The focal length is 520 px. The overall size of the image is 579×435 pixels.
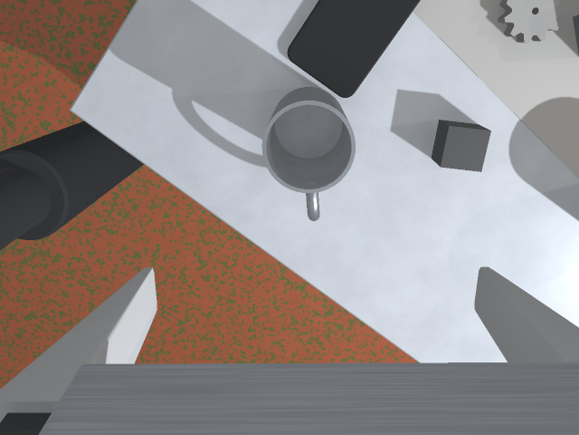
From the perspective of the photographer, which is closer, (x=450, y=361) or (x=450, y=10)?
(x=450, y=10)

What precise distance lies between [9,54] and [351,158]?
1197 mm

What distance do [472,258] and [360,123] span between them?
178mm

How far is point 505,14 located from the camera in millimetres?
442

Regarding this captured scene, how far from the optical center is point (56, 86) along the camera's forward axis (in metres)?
1.29

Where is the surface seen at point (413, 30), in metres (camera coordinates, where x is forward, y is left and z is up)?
(0.454, -0.108, 0.163)

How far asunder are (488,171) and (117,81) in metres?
0.35

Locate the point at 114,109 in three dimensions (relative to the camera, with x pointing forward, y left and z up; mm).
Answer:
(485, 163, 101)

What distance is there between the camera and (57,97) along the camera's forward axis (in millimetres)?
1294

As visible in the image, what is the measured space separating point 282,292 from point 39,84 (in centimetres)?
81.9

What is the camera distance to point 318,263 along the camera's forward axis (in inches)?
20.80

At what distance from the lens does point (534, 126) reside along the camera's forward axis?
476mm

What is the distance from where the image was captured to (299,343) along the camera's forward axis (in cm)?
149.8

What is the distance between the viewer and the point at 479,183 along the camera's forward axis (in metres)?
0.50

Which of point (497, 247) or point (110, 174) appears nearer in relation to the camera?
point (497, 247)

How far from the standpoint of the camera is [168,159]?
49.9 cm

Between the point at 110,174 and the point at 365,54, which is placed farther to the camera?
the point at 110,174
